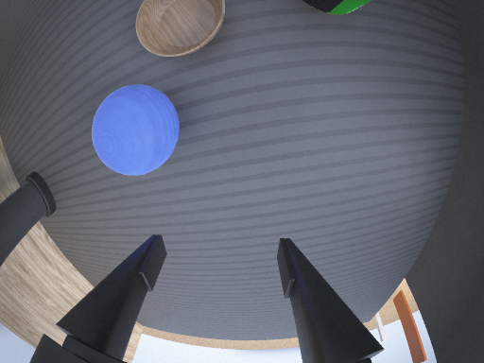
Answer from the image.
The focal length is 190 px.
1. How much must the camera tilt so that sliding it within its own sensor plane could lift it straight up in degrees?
61
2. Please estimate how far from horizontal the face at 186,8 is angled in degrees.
0
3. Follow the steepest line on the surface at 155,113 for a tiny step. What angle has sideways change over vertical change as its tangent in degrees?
26
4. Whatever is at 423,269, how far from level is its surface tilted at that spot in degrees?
90
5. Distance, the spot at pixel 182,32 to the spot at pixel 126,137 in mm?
95
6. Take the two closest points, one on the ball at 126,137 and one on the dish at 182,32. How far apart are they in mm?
23
